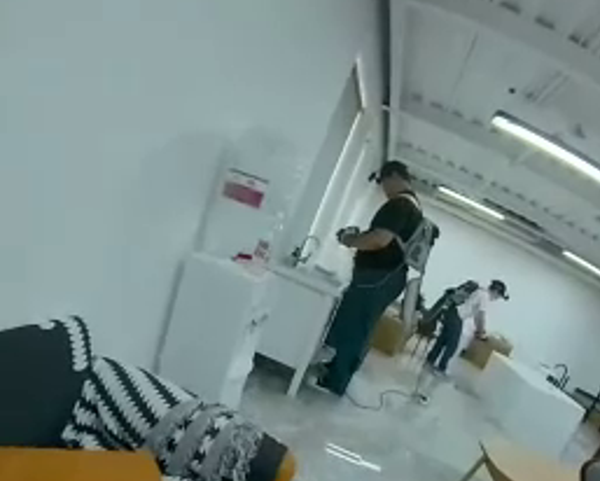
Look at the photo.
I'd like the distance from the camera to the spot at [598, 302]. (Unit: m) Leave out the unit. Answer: 4.232
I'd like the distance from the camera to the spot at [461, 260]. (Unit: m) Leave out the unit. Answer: 4.741
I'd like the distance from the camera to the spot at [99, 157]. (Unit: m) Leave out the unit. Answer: 0.817
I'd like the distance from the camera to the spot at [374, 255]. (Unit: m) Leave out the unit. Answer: 2.577
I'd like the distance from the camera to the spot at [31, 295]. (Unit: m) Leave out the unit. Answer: 0.702
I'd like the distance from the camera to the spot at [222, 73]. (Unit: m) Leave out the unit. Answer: 1.185
